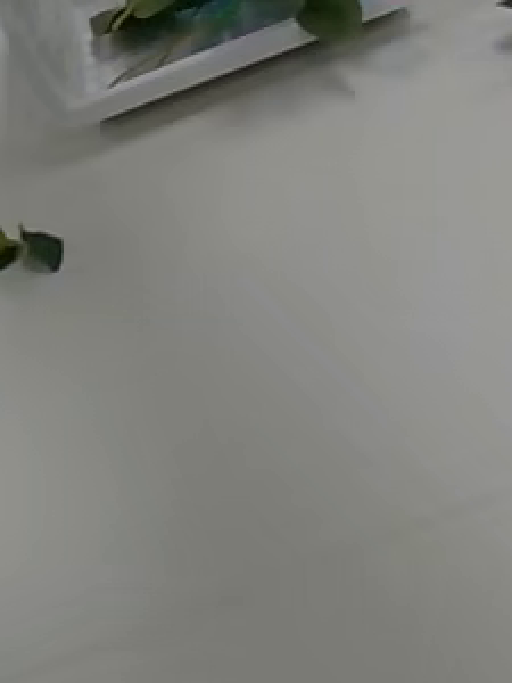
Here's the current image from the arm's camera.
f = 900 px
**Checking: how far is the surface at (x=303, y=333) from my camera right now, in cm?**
Roughly 61.0 cm.

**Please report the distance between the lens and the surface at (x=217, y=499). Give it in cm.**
Roughly 54.1 cm.

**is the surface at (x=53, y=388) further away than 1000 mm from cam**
No.

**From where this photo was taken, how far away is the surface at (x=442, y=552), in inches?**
Roughly 18.5 in.

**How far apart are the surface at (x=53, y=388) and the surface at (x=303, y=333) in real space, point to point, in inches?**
Roughly 7.3 in.

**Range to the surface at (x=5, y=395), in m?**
Roughly 0.666 m.

